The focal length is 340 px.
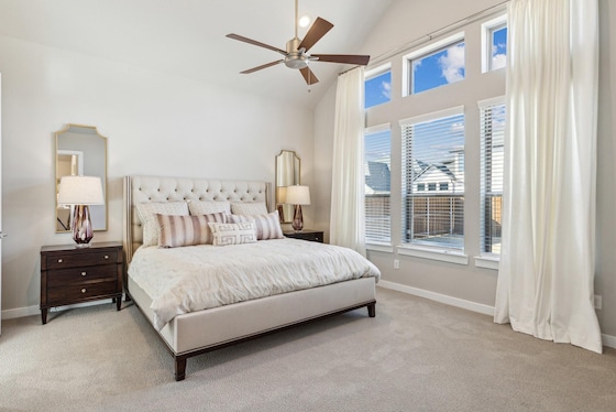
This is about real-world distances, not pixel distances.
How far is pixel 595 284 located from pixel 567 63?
190 cm

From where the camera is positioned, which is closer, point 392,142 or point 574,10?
point 574,10

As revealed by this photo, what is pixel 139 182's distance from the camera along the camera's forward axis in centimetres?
410

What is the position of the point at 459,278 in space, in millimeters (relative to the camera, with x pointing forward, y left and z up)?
(3828, -1723, -822)

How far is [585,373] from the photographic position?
2.32 m

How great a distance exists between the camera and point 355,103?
16.1 feet

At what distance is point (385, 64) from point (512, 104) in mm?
1980

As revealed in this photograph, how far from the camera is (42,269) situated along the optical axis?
321cm

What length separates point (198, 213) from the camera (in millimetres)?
4241

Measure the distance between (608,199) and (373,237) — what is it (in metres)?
2.70

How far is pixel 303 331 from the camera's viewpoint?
10.1 ft

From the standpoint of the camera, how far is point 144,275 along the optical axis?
9.94 feet

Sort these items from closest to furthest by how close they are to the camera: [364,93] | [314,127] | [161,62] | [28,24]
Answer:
[28,24], [161,62], [364,93], [314,127]

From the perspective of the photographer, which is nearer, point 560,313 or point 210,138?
point 560,313

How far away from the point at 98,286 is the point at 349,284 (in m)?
2.61

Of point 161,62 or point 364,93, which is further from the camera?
point 364,93

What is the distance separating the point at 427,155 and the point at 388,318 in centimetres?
207

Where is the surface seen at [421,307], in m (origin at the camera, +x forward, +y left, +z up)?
(3.75, -1.27, -1.14)

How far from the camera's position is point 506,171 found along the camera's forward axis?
329 centimetres

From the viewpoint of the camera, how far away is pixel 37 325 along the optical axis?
3210mm

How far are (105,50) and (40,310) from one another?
295 cm

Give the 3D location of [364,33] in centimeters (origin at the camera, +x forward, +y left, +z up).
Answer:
(482, -81, 246)

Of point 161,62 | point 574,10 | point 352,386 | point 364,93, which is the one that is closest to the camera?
point 352,386
